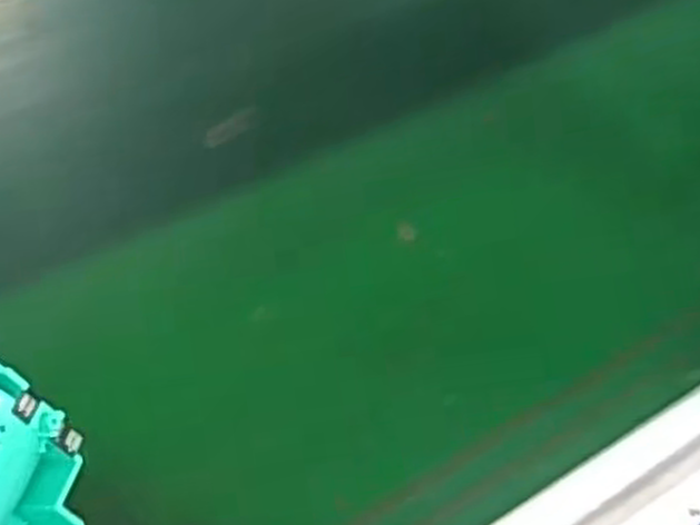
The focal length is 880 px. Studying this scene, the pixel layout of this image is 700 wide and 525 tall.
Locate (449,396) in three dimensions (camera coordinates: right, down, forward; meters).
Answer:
(0.036, 0.053, 0.361)

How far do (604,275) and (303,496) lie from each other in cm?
18.1

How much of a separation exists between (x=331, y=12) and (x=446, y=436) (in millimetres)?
308

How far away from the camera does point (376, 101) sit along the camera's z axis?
1.654ft

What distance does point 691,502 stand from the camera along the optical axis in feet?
1.151

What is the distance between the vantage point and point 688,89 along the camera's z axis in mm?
505

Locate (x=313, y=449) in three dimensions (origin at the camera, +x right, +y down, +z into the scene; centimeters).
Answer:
(-1.6, 7.1, 33.6)

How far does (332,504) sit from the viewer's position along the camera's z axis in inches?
12.70

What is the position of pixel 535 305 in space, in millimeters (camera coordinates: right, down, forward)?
(76, 18, 399)

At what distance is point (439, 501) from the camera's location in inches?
12.96

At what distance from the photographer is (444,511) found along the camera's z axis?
12.86 inches

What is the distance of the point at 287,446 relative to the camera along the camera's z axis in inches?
13.27

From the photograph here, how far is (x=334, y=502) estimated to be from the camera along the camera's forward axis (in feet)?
1.060

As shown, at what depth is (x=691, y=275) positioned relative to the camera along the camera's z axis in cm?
43.0
